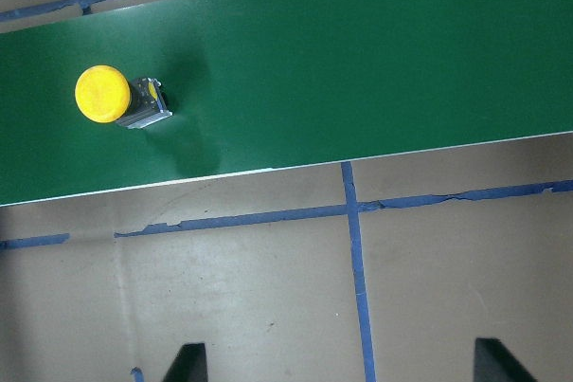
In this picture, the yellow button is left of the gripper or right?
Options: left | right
left

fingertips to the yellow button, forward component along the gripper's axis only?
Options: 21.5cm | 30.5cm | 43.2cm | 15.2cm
15.2cm

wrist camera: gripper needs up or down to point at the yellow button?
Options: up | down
up

